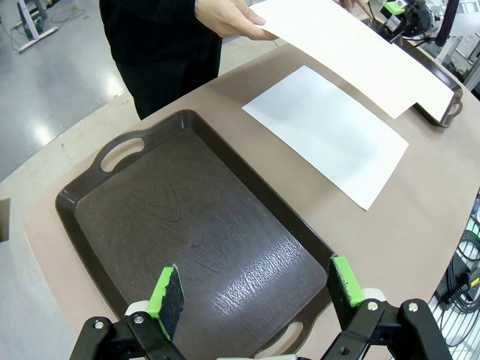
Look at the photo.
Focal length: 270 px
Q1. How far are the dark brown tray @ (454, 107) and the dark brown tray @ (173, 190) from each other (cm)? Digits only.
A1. 75.0

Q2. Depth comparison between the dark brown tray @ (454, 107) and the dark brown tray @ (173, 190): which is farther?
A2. dark brown tray @ (454, 107)

